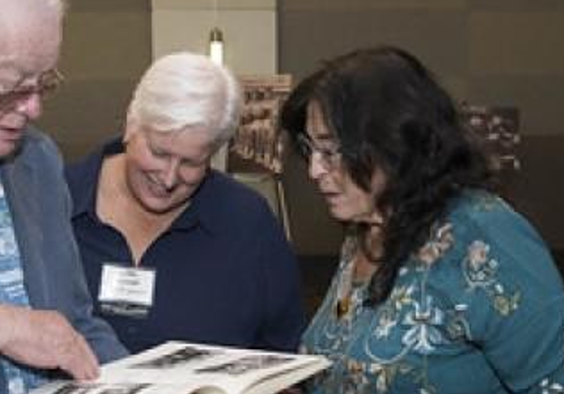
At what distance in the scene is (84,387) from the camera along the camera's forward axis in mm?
1249

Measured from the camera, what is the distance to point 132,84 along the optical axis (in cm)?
900

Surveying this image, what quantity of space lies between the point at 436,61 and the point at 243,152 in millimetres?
2756

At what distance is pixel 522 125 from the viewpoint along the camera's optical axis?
9.51 m

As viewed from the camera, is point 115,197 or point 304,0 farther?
point 304,0

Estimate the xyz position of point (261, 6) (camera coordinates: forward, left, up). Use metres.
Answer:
(8.84, 0.19, 1.75)

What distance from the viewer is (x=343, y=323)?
5.02 feet

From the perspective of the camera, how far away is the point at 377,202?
4.88 feet

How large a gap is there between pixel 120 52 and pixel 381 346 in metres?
7.77

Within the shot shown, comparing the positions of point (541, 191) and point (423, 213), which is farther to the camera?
point (541, 191)

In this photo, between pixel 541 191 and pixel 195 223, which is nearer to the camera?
pixel 195 223

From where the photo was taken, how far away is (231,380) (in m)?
1.25

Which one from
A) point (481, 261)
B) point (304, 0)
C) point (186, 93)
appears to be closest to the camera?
point (481, 261)

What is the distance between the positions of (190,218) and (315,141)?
41 cm

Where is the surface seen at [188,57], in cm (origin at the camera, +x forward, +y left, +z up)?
(181, 18, 26)

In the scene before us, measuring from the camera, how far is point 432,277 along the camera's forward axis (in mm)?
1378

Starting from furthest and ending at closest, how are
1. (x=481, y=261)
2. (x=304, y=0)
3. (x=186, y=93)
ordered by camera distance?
(x=304, y=0)
(x=186, y=93)
(x=481, y=261)

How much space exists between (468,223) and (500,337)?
17 cm

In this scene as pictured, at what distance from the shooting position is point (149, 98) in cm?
180

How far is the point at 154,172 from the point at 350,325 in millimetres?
521

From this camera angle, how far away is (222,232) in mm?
1838

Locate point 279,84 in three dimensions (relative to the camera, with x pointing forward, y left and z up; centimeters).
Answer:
(788, 3, 92)

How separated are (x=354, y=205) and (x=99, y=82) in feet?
25.1
